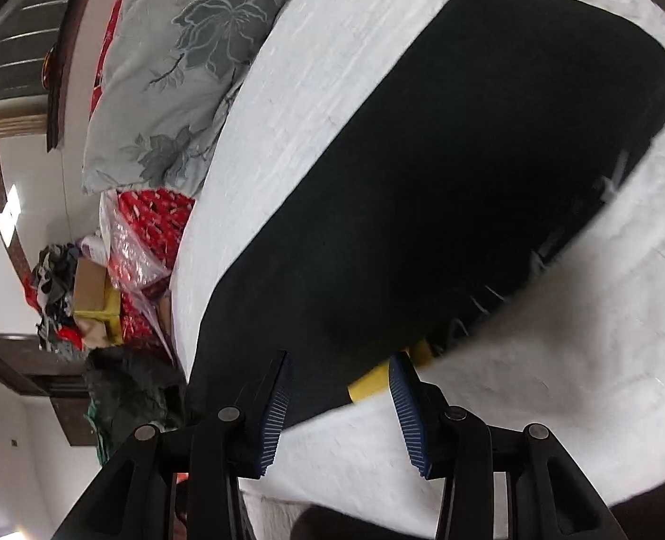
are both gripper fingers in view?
Yes, both are visible.
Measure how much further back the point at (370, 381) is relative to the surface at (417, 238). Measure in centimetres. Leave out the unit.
2.6
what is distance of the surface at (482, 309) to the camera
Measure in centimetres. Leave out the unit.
10.3
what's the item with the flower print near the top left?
It looks like a grey pillow with a darker floral pattern.
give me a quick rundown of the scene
A long piece of dark fabric lies across a white cloth surface, with a two-finger gripper at the bottom of the view. Household items, including bags, a box and clothing, are piled up along the left side. The view is tilted, and it looks like the inside of a room.
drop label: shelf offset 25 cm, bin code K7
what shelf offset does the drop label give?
The shelf offset is 25 cm.
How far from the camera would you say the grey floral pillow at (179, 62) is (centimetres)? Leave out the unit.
29.4
